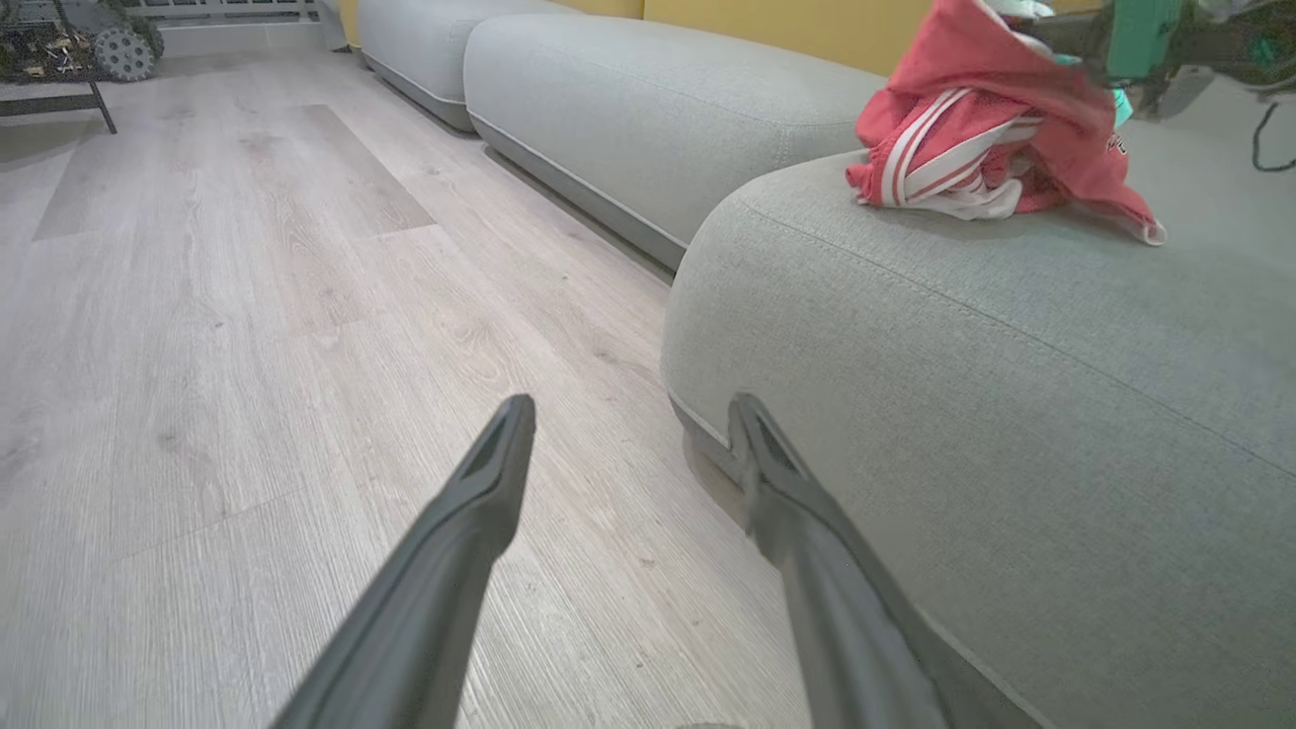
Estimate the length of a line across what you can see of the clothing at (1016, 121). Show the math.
Real size ≈ 11.9 cm
Endpoints: (1004, 217), (1028, 35)
Apparent size = √((1028 - 1004)² + (217 - 35)²) = 184 px
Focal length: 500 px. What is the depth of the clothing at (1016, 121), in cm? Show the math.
Depth = focal length · real size / apparent size = 500 · 11.9 / 184 = 32.3 cm
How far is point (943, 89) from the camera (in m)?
0.34
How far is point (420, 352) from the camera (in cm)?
75.4
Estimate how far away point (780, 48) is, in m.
1.24
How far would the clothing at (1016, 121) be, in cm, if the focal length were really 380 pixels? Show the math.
Depth = focal length · real size / apparent size = 380 · 11.9 / 184 = 24.6 cm
